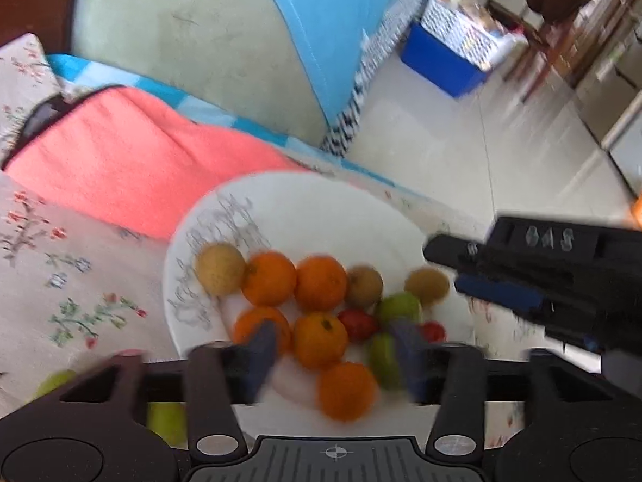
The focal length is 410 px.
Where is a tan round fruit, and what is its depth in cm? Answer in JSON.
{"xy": [220, 270], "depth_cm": 20.3}
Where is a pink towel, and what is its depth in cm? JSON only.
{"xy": [136, 169], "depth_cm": 23.9}
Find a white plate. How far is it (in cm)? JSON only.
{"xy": [316, 212], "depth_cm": 29.1}
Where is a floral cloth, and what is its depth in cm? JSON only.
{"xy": [11, 245], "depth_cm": 18.5}
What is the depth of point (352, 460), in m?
0.06
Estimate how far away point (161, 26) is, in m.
0.34
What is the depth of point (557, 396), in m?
0.07
